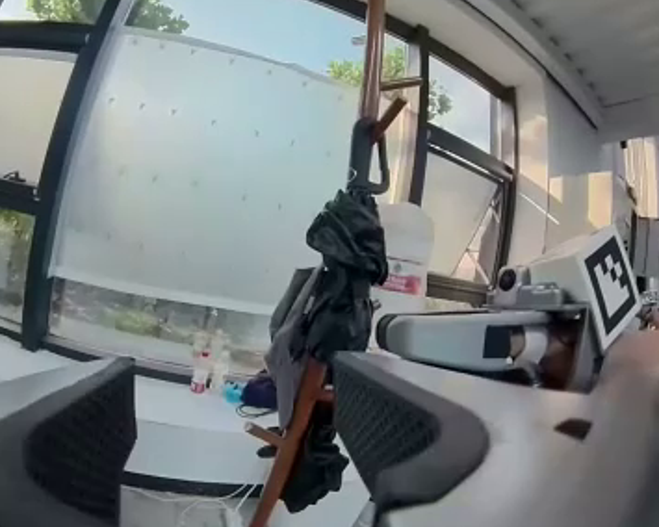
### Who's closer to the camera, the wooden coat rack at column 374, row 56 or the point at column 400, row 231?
The wooden coat rack at column 374, row 56 sits closer.

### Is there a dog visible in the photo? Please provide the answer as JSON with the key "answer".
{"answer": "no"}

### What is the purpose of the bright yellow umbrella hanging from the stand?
The folded item hanging from the stand is black, not bright yellow.

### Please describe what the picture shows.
The picture shows a view past two dark gripper fingers toward a wooden stand with dark items hanging from it, in front of large windows with bottles near the sill and robotic equipment on the right.

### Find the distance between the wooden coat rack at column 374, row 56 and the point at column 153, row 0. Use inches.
It's about 55.8 inches.

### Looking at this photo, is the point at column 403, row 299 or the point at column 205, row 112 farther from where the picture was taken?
Looks like the point at column 205, row 112.

